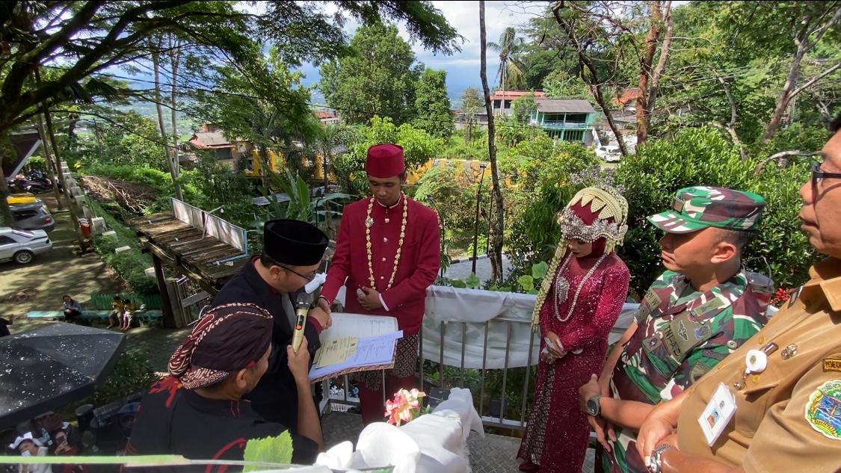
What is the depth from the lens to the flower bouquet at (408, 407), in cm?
122.8
